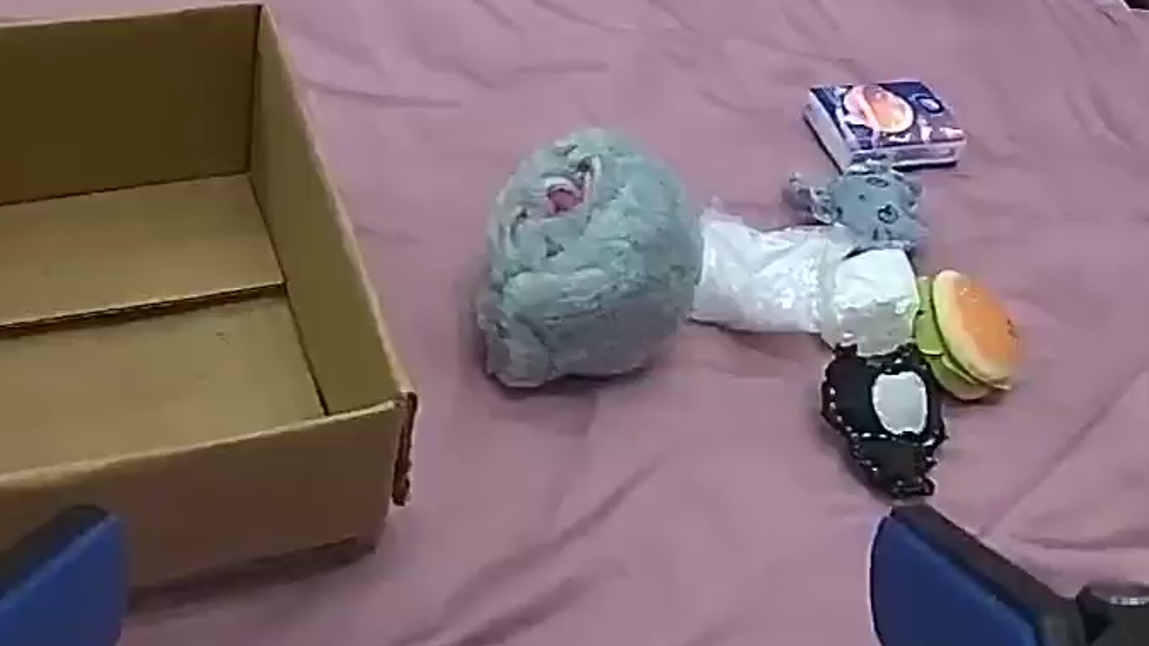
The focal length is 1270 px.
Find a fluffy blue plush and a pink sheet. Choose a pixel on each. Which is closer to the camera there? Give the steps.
Fluffy blue plush: at (587, 285), depth ≈ 47.0 cm
Pink sheet: at (606, 640), depth ≈ 42.6 cm
Depths: 42.6 < 47.0
Closer to the camera: pink sheet
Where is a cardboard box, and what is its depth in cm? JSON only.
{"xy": [123, 276], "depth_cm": 50.2}
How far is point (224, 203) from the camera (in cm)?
53.9
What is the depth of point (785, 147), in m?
0.644
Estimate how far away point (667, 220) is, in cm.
48.0
